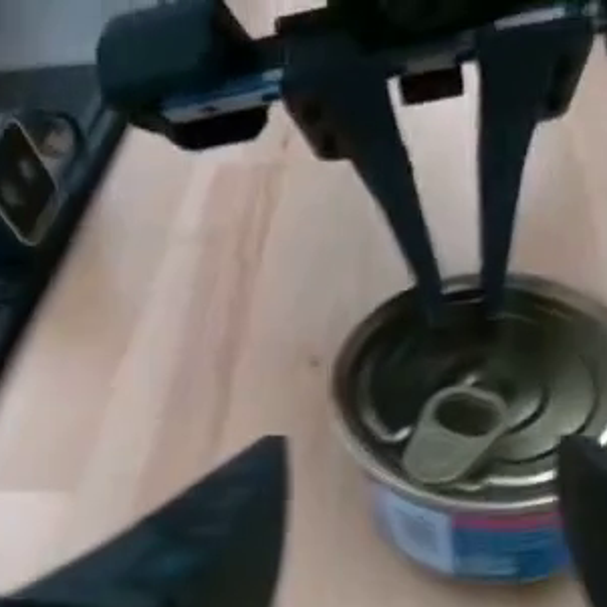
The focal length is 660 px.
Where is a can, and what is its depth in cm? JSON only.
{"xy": [464, 390], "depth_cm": 19.2}
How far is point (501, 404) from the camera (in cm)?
18.8
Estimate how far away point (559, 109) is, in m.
0.197
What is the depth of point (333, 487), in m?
0.219
